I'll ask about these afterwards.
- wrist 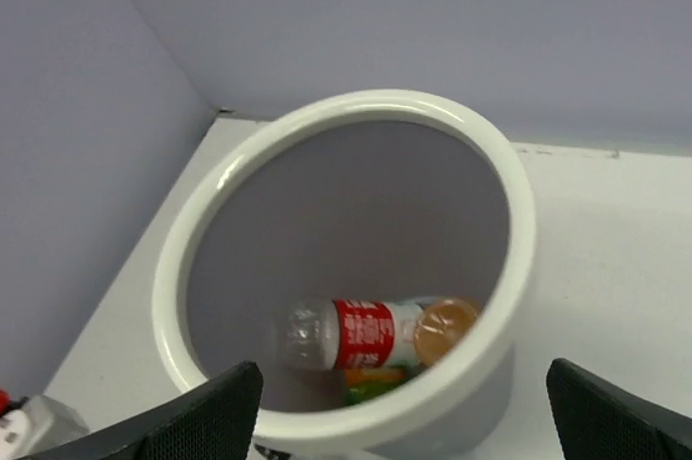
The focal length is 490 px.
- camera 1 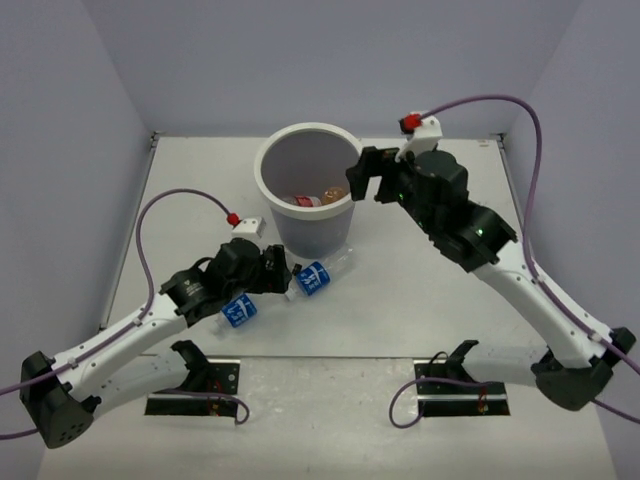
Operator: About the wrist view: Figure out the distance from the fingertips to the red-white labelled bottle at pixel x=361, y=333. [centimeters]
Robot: 27.8
